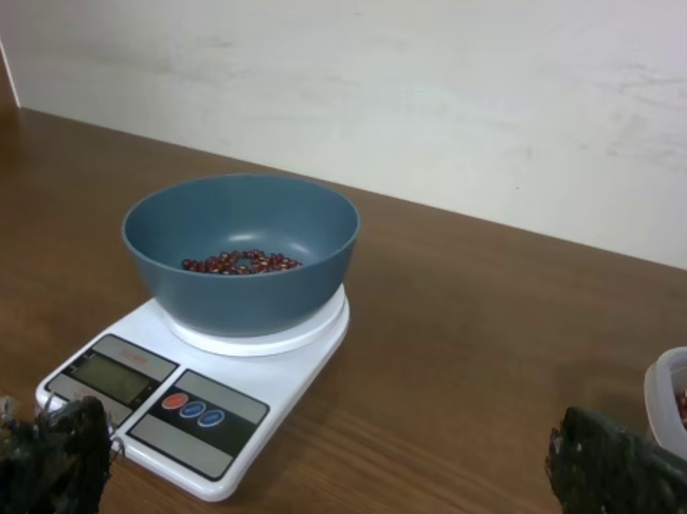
Relative to the end effector, the bowl seen at column 241, row 212 falls on the left.
Distance from the fingertips to the scale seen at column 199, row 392: 23 cm.
The bowl seen at column 241, row 212 lies ahead of the gripper tips, along the gripper axis, by 32 cm.
